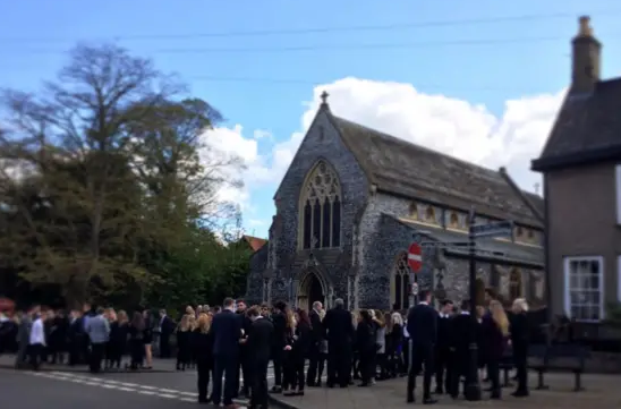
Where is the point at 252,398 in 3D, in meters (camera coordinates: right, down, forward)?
(-0.99, 3.29, 12.20)

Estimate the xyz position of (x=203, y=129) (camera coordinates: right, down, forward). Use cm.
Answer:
(-606, -423, 4089)

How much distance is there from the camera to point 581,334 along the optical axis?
20.0m

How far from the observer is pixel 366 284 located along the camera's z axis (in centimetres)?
3789

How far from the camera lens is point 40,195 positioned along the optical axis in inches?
1360

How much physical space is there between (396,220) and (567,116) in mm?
15921

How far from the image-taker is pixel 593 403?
1186cm

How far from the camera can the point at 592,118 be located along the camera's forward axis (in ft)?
72.6

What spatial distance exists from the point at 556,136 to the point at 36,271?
22.8m

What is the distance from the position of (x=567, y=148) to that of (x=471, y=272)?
10.5 metres

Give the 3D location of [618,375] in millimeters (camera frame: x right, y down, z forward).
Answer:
(7324, 4073, 17041)

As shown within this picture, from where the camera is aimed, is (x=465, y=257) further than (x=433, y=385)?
Yes

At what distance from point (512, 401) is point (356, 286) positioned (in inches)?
996

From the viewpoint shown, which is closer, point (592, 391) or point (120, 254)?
point (592, 391)

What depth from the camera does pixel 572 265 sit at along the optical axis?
21.1 m

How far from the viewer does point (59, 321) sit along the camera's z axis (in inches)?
912

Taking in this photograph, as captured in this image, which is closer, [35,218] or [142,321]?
[142,321]

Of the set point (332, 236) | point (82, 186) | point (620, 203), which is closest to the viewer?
point (620, 203)

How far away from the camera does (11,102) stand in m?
33.0

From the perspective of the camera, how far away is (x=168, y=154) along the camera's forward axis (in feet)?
123

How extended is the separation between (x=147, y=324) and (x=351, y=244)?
1786 centimetres

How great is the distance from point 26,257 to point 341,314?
75.5 ft

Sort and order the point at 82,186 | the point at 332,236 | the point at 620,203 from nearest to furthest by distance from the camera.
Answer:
the point at 620,203 < the point at 82,186 < the point at 332,236
